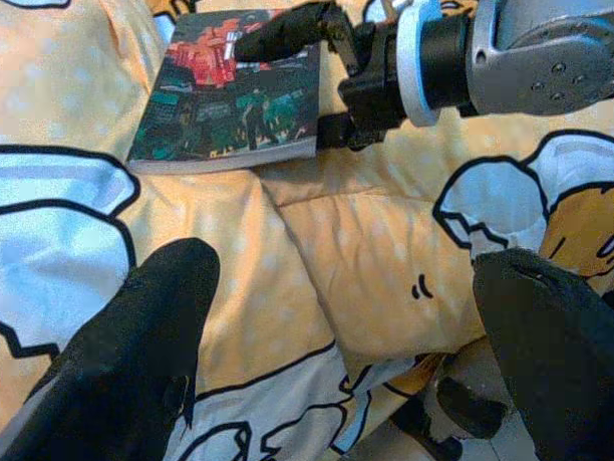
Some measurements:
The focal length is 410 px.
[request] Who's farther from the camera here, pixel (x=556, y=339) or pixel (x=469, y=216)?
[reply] pixel (x=469, y=216)
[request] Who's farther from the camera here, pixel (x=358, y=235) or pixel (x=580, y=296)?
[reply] pixel (x=358, y=235)
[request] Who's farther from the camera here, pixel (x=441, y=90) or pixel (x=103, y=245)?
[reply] pixel (x=103, y=245)
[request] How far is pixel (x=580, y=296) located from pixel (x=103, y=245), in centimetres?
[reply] around 25.2 cm
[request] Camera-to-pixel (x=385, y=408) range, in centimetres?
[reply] around 54.7 cm
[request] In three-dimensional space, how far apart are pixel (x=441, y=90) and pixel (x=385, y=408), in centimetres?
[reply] around 46.0 cm
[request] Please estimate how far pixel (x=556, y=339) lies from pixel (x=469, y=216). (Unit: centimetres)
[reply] around 28.1 cm
